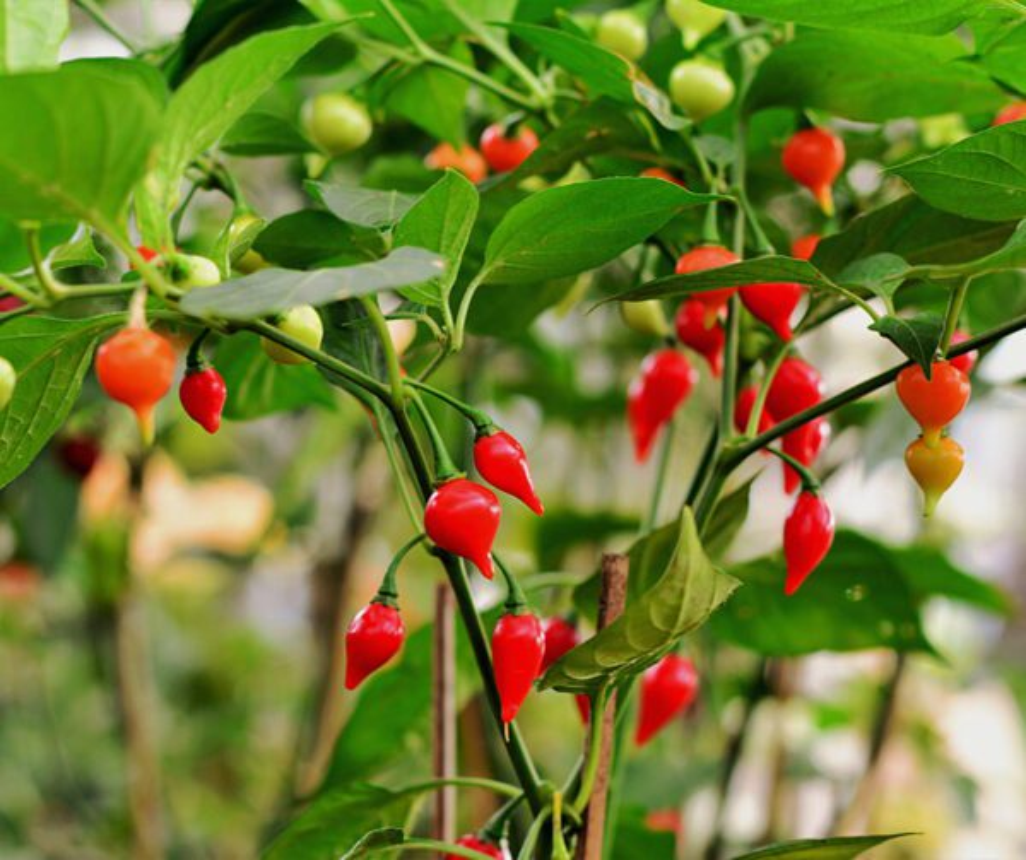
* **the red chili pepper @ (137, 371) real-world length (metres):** 0.02
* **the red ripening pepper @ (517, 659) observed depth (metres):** 0.43
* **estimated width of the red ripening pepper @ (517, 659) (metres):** 0.01
